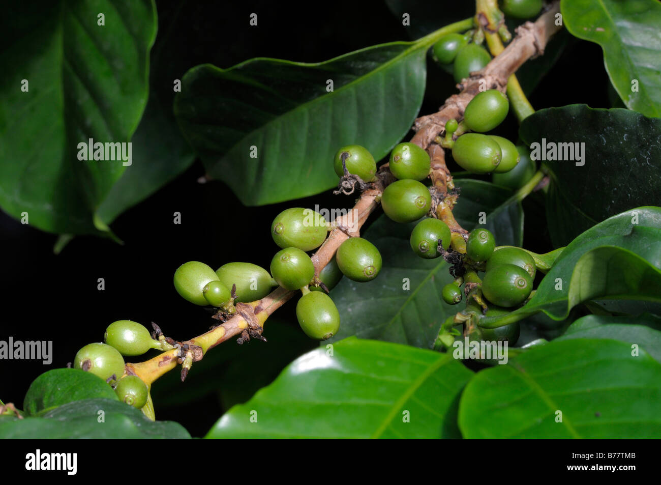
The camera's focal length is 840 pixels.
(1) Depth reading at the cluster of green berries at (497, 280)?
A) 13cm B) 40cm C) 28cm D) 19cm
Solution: D
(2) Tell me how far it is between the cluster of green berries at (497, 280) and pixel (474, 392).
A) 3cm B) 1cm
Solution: A
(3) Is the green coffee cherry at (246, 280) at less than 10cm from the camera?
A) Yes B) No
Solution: B
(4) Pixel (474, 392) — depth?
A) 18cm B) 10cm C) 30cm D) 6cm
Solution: A
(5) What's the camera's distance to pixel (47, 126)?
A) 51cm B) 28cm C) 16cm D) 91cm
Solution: B
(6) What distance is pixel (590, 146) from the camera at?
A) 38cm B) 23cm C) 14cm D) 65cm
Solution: B
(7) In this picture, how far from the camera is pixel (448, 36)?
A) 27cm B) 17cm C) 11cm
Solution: A
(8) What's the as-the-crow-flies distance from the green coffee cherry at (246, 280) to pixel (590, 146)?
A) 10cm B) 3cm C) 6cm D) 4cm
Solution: A
